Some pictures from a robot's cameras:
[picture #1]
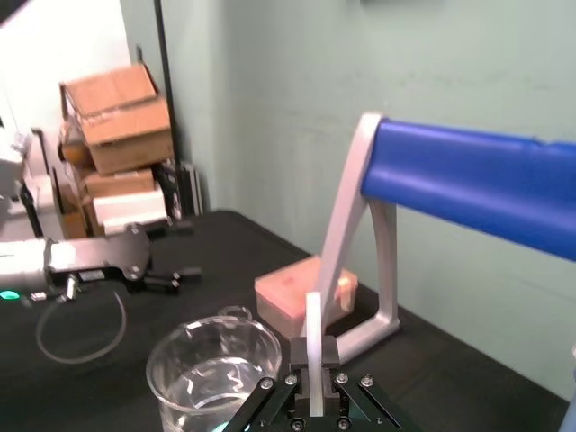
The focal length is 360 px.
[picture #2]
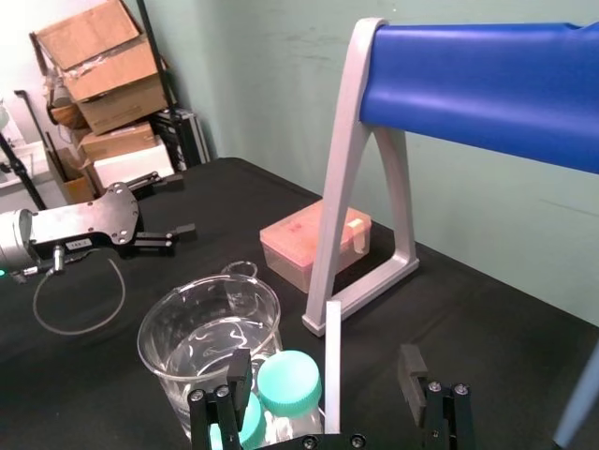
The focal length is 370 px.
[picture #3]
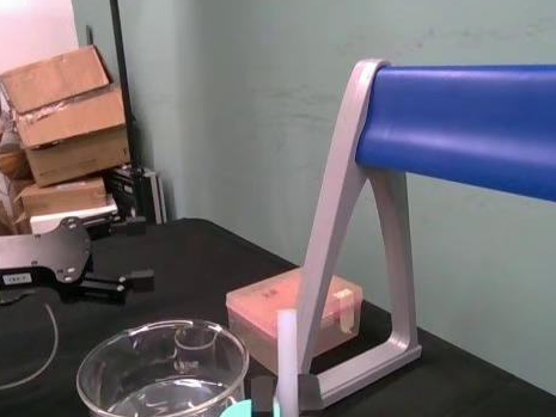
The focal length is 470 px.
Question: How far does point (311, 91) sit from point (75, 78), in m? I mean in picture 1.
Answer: A straight line from point (75, 78) to point (311, 91) would be 1.87 metres long.

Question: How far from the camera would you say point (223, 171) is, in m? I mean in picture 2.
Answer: Seen from the camera, point (223, 171) lies at a depth of 0.75 metres.

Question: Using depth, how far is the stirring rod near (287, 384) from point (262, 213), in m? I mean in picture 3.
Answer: The vector from the stirring rod near (287, 384) to point (262, 213) has a length of 1.06 metres.

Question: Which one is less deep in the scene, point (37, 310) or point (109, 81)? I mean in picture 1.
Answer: Checking point (37, 310) against point (109, 81), the one with less depth is point (37, 310).

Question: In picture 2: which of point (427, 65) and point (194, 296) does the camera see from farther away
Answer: Of point (427, 65) and point (194, 296), the one sitting further away is point (194, 296).

